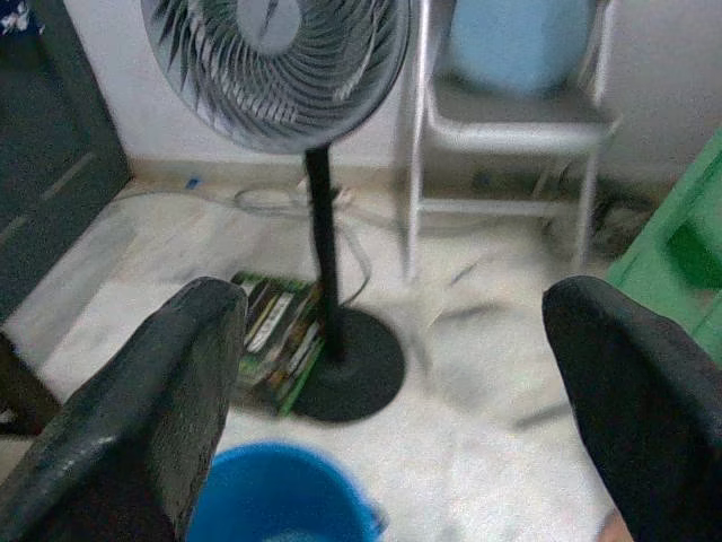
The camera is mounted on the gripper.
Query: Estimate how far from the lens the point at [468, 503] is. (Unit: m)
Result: 0.739
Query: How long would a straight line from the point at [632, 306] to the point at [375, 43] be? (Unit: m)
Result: 0.409
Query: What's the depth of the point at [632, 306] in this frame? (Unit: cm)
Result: 8.0
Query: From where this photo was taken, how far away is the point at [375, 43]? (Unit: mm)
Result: 425
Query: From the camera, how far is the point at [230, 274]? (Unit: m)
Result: 1.114
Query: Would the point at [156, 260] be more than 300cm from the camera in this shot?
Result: No.
